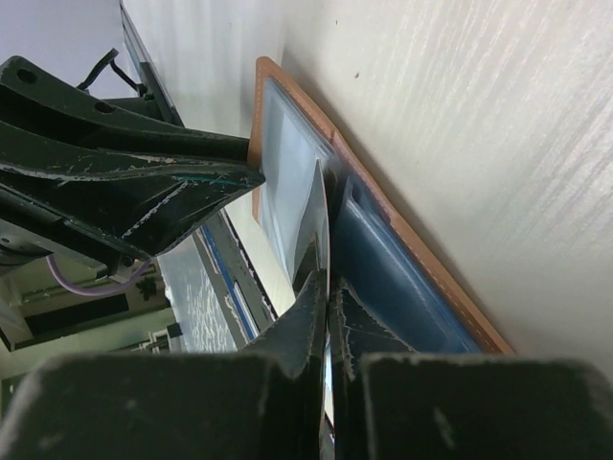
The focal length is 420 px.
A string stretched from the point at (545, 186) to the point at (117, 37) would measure 78.5 cm.
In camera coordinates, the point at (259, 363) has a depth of 3.5 cm.
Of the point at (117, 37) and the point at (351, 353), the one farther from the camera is the point at (117, 37).
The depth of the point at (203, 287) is 48.2 cm.
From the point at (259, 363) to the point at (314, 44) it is 14.9 cm.
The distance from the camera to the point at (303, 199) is 17.6 cm.
